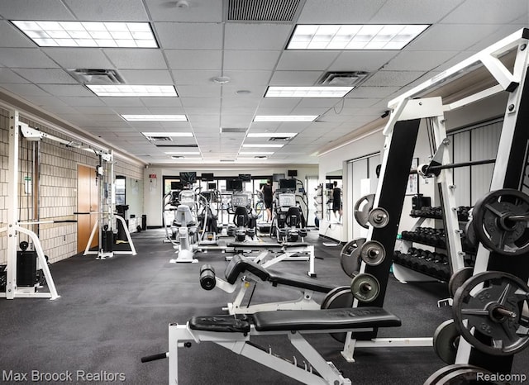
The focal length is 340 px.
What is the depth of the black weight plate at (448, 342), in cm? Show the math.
Endpoints: (452, 319), (443, 362)
Physical size ≈ 22.1 cm
Size in the image = √((452 - 443)² + (362 - 319)²) = 44 px
Depth = focal length · physical size / size in the image = 340 · 22.1 / 44 = 170.8 cm
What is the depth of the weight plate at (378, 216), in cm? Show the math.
Endpoints: (367, 218), (389, 218)
Physical size ≈ 16.1 cm
Size in the image = 389 - 367 = 22 px
Depth = focal length · physical size / size in the image = 340 · 16.1 / 22 = 248.8 cm
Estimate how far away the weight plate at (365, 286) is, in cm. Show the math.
Endpoints: (350, 288), (380, 288)
Physical size ≈ 21.7 cm
Size in the image = 380 - 350 = 30 px
Depth = focal length · physical size / size in the image = 340 · 21.7 / 30 = 245.9 cm
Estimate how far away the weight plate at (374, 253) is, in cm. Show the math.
Endpoints: (373, 240), (373, 266)
Physical size ≈ 18.9 cm
Size in the image = 266 - 240 = 26 px
Depth = focal length · physical size / size in the image = 340 · 18.9 / 26 = 247.2 cm
